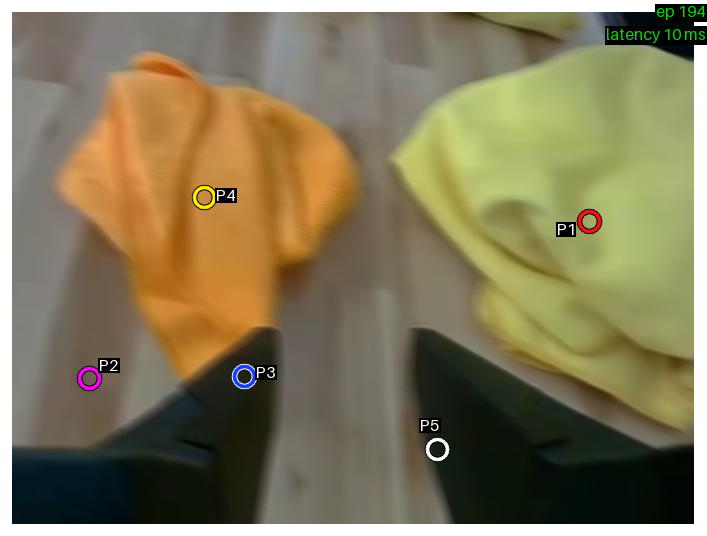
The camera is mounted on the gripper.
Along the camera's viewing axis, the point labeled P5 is 92 millimetres out.
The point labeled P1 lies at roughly 247 millimetres from the camera.
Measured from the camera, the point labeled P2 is 219 millimetres away.
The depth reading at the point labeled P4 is 253 millimetres.
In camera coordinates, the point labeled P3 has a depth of 77 millimetres.
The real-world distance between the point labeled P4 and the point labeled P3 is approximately 194 millimetres.
